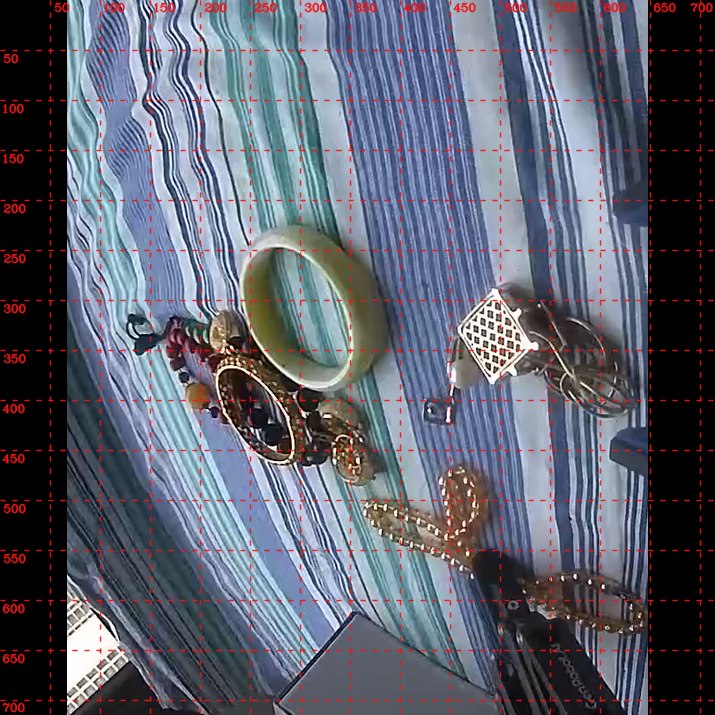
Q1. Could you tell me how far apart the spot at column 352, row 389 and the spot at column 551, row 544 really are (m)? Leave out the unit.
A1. 0.116

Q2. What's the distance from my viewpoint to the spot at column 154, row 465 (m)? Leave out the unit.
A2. 0.503

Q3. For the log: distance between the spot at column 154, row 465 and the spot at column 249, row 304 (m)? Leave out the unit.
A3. 0.314

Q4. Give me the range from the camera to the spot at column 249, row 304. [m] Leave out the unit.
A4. 0.259

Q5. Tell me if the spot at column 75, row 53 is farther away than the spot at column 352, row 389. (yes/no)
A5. Yes

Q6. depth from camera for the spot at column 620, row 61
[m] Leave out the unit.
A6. 0.120

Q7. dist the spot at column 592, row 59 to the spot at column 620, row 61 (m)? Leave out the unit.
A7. 0.008

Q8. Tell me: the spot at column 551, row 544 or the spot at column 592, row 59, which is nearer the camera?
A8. spot at column 592, row 59

